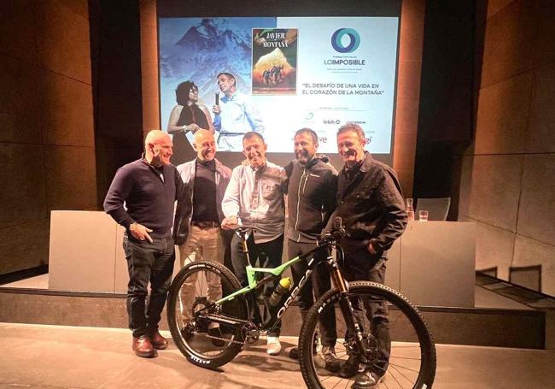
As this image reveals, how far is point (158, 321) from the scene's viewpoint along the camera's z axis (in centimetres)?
307

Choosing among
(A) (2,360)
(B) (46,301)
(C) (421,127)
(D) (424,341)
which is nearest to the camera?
(D) (424,341)

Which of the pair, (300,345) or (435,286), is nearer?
(300,345)

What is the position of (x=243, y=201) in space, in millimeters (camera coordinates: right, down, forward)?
(-307, 62, 3158)

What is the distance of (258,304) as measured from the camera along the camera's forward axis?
300 cm

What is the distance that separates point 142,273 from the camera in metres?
2.84

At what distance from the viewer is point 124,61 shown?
18.1 ft

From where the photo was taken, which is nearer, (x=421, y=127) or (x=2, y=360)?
(x=2, y=360)

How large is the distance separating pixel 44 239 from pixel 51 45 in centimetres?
261

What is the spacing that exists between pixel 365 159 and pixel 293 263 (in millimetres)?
947

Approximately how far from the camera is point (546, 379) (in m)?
2.69

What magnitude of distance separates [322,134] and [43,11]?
4042 mm

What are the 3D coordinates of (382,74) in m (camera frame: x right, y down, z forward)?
(1.50, -1.70, 4.93)

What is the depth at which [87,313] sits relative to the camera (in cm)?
351

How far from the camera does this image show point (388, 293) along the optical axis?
220cm

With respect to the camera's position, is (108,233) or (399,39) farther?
(399,39)

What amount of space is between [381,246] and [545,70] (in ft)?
10.4

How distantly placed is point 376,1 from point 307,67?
4.32ft

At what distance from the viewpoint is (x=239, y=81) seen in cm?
511

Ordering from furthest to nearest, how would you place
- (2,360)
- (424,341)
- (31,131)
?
(31,131) > (2,360) > (424,341)

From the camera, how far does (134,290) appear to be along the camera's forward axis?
9.36 ft

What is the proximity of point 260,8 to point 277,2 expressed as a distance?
0.86ft

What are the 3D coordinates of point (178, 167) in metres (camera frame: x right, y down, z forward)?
(-0.94, -0.25, 3.26)
